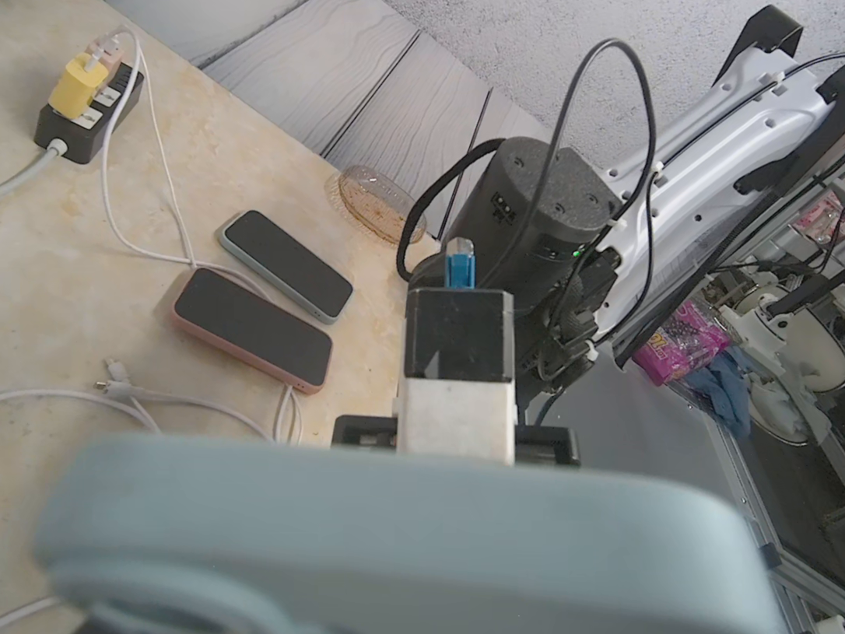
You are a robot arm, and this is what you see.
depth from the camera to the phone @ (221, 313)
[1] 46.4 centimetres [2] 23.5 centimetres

1

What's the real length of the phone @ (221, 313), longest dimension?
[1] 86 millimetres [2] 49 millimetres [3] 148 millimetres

3

